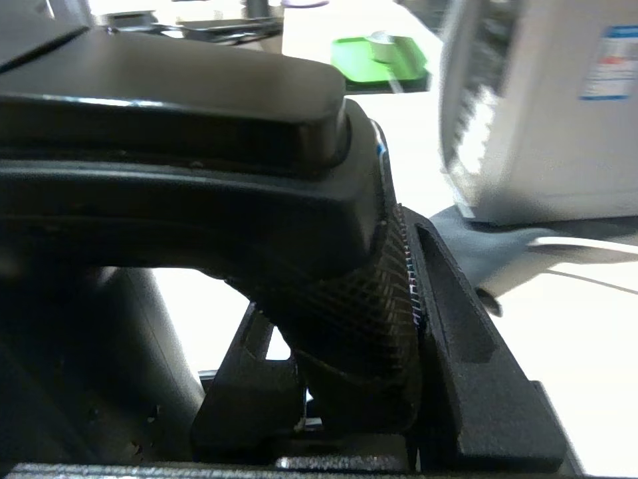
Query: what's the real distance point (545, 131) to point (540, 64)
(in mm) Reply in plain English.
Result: The real-world distance between point (545, 131) and point (540, 64) is approximately 75 mm.
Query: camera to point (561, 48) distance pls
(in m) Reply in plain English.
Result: Point (561, 48) appears at a camera distance of 0.372 m.
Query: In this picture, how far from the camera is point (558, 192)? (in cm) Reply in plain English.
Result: From where the picture was taken, point (558, 192) is about 48.8 cm away.
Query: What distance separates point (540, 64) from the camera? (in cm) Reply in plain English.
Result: The camera is separated from point (540, 64) by 38.1 cm.
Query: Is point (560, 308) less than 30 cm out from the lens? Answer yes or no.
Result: no
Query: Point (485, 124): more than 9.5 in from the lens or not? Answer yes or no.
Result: yes
